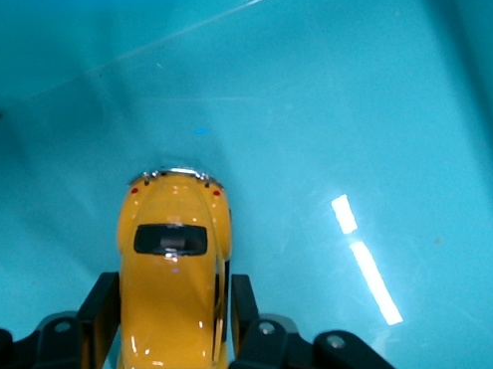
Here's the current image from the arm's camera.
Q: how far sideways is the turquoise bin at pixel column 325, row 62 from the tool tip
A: Right: 63 mm.
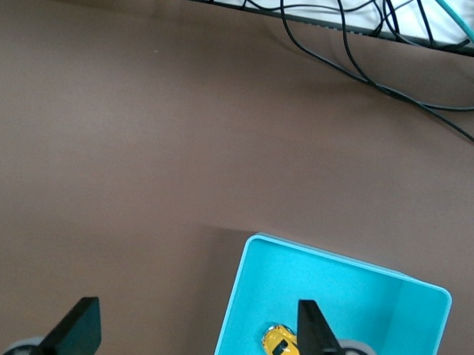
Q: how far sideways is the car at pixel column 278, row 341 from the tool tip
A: Right: 89 mm.
